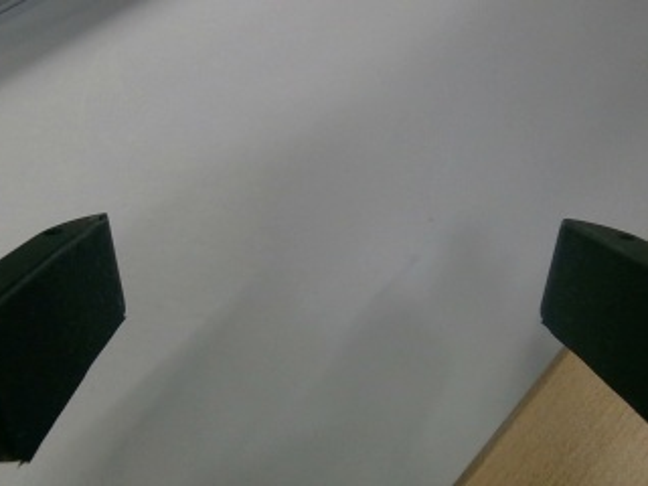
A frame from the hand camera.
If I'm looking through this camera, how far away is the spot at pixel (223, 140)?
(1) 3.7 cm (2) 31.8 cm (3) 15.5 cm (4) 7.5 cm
(3)
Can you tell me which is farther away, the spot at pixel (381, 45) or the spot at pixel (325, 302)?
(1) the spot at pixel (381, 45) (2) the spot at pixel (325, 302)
(1)
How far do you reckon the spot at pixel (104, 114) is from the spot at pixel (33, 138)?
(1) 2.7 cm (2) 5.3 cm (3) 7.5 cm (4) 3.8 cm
(1)
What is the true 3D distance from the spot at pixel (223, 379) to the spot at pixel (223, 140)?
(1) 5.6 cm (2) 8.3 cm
(2)
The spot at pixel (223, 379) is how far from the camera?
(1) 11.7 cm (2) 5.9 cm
(1)
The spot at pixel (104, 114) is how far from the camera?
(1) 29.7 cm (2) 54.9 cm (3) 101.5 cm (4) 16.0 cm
(4)
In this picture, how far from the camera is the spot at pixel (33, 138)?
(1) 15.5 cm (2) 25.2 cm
(1)
